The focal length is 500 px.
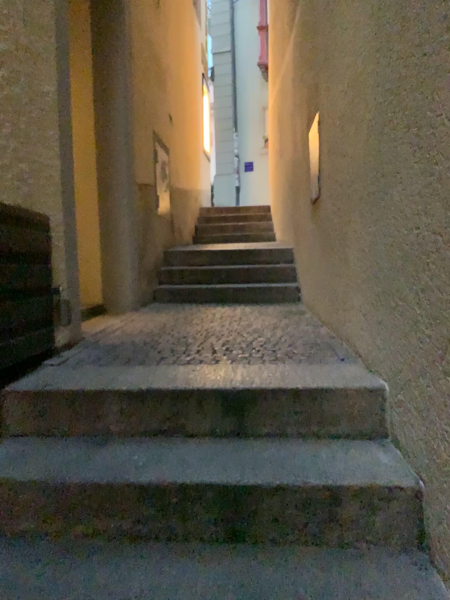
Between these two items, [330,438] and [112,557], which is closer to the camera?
[112,557]

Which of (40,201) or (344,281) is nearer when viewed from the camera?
(40,201)

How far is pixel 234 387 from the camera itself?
1721mm

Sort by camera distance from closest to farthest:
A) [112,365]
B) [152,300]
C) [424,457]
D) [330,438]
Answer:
1. [424,457]
2. [330,438]
3. [112,365]
4. [152,300]

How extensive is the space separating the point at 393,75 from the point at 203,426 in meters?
1.26

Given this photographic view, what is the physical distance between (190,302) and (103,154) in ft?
4.76

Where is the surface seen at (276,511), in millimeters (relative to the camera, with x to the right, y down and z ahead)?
(141, 583, 1347)

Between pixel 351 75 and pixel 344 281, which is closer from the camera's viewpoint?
pixel 351 75

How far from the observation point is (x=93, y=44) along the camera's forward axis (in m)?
4.02

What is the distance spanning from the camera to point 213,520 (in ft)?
4.45

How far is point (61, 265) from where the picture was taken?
92.4 inches

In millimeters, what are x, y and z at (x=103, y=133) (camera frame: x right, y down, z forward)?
(-966, -1277, 4016)

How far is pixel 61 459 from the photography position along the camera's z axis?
1.55 meters

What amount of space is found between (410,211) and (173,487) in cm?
101

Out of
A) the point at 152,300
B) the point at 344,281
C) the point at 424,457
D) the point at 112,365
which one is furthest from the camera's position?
the point at 152,300

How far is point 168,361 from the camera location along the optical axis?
2152mm

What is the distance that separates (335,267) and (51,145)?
1.50 m

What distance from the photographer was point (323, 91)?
9.43 feet

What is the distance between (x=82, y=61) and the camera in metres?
3.96

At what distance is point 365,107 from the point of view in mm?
1867

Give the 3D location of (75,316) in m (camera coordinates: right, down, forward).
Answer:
(-0.71, 0.11, 2.41)

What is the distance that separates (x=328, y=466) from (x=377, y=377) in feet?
1.35

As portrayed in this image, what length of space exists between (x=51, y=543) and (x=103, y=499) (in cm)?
19
